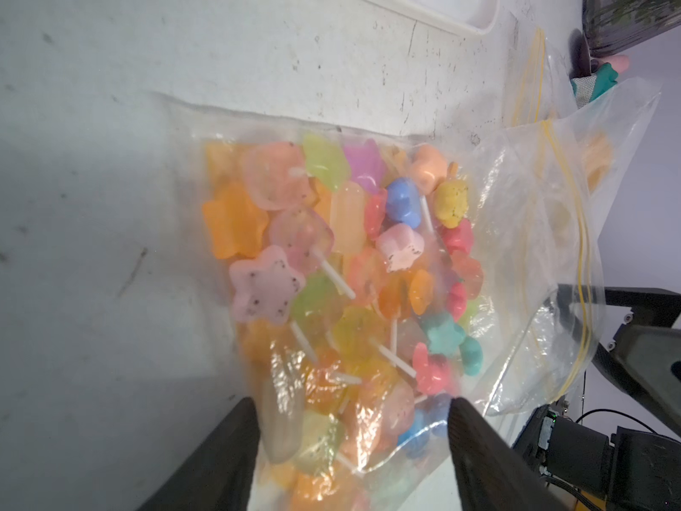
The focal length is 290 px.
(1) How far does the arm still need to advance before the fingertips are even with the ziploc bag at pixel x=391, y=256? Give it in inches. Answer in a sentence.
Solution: The axial distance from the jaws to the ziploc bag at pixel x=391, y=256 is 2.0 inches.
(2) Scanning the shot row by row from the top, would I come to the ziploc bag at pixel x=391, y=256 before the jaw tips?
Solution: Yes.
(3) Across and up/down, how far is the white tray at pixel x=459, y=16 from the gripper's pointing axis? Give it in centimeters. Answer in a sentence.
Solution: The sideways and vertical offset from the gripper's axis to the white tray at pixel x=459, y=16 is 5.9 centimeters right and 12.7 centimeters up.
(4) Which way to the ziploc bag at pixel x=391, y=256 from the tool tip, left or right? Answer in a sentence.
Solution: The ziploc bag at pixel x=391, y=256 lies to the gripper's right.
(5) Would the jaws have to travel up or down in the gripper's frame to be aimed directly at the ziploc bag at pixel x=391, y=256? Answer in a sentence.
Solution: For pointing at the ziploc bag at pixel x=391, y=256, the required vertical shift in the gripper frame is up.
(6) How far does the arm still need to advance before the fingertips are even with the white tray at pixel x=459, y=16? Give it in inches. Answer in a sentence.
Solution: The axial distance from the jaws to the white tray at pixel x=459, y=16 is 5.6 inches.
